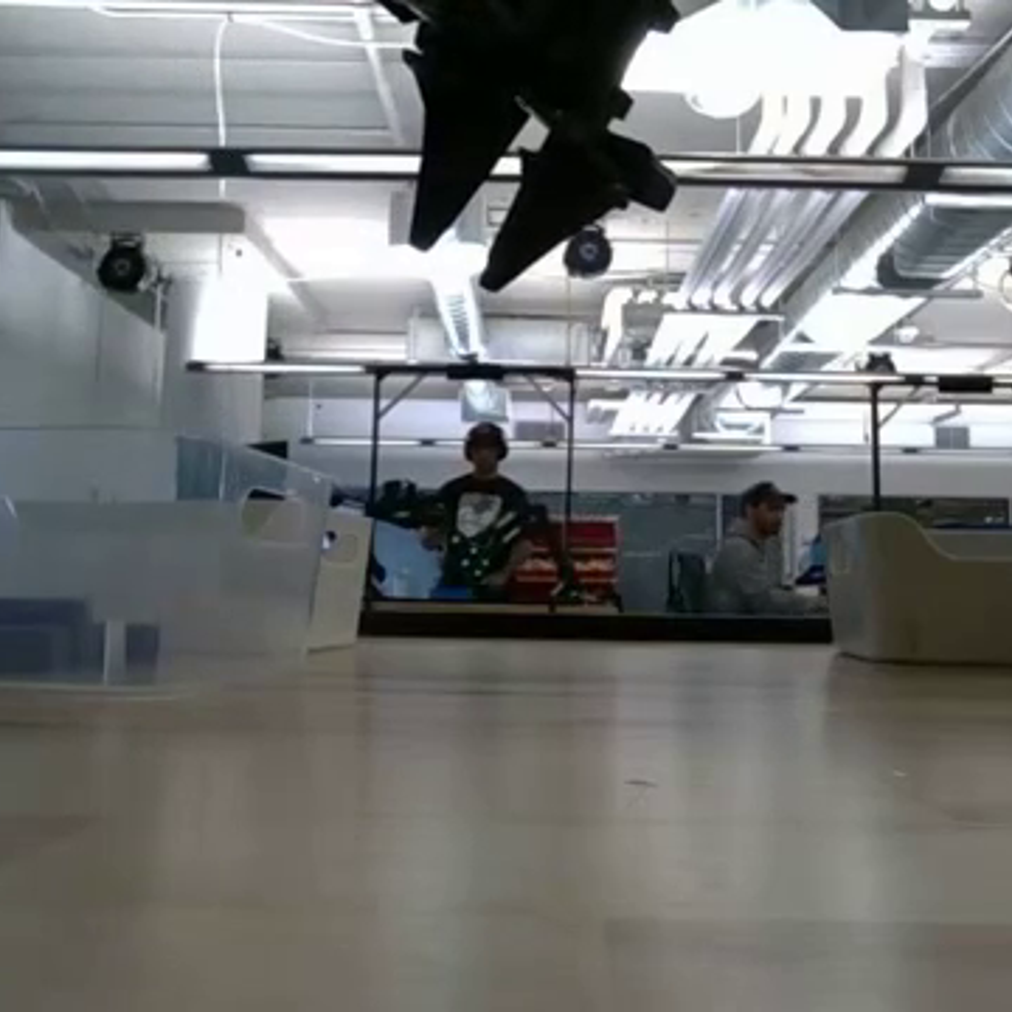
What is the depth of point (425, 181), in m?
0.399
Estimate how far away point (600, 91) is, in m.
0.398
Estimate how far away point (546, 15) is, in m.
0.384
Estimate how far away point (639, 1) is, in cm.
38.7
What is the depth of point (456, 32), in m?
0.330
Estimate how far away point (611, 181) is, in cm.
45.3
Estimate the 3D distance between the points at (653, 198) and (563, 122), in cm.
6.0
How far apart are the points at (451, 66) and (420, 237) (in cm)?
7.1
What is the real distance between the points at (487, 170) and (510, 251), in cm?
6.2
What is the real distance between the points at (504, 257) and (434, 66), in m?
0.098
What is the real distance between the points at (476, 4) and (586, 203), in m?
0.118
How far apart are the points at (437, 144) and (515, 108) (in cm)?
4.3
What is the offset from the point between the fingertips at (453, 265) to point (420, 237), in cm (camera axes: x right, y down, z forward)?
-1.3, -0.6, -2.5
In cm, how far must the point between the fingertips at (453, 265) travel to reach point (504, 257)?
2.9
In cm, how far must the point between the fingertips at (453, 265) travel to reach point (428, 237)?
3.0
